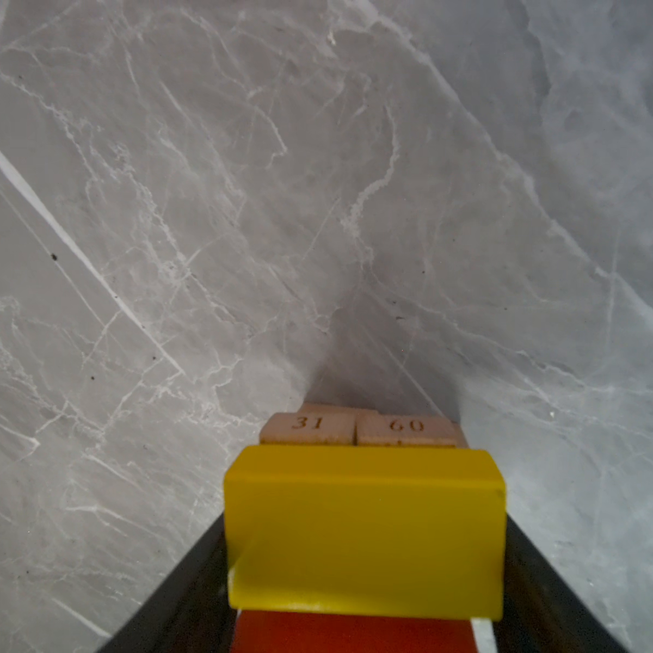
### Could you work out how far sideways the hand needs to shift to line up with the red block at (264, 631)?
left 23 mm

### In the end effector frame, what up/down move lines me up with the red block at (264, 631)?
down 14 mm

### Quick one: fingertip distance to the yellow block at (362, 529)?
18 mm

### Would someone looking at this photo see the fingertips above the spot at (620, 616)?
yes

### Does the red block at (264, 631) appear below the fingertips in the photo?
yes

